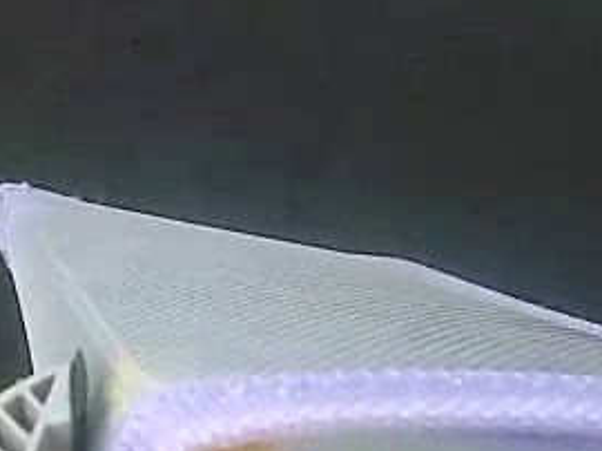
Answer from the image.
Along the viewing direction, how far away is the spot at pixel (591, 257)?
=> 35.1 cm
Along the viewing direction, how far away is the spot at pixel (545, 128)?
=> 37.8 cm
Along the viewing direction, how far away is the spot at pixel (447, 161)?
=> 36.7 cm
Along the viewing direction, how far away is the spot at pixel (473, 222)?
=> 35.5 cm
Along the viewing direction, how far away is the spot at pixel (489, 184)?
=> 36.4 cm
